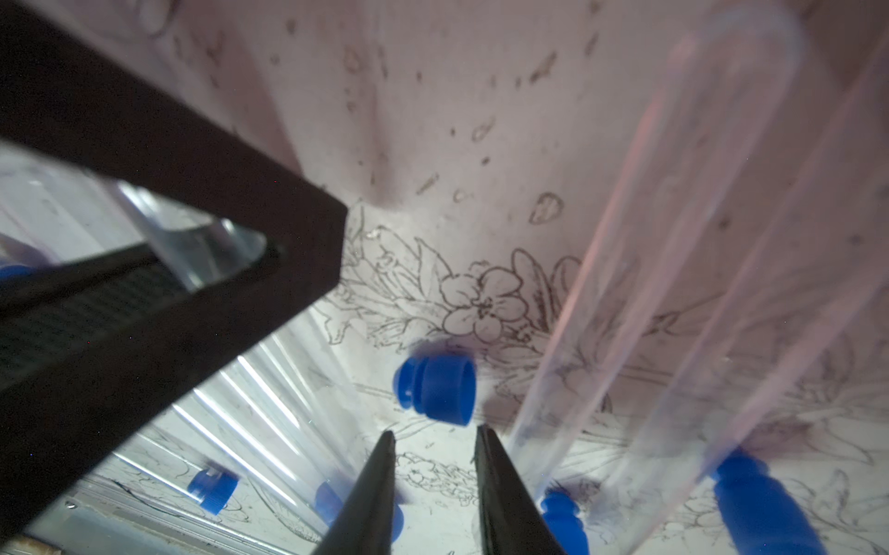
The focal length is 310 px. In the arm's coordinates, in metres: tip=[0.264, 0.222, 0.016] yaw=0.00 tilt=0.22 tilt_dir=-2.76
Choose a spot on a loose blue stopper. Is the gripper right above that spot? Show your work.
Loose blue stopper: pixel (436, 389)
Going straight down, the gripper lands at: (444, 420)
Offset right in the image ~ -0.001 m
Offset up in the image ~ 0.026 m
Image right, in the arm's axes = (cos(yaw), sin(yaw)) = (cos(0.00), sin(0.00)) = (1.000, 0.000)
Image up, in the arm's axes = (-sin(yaw), cos(yaw)) = (0.000, 1.000)
Move = offset right * image right + offset up * image up = -0.001 * (1.000, 0.000) + 0.026 * (0.000, 1.000) = (-0.001, 0.026) m
New position = tip + move = (0.264, 0.222) + (-0.001, 0.026) = (0.263, 0.248) m
Length of the move = sqrt((-0.001)**2 + 0.026**2) = 0.026 m
Lined up (within 0.02 m)? 0.026 >= 0.02, so no
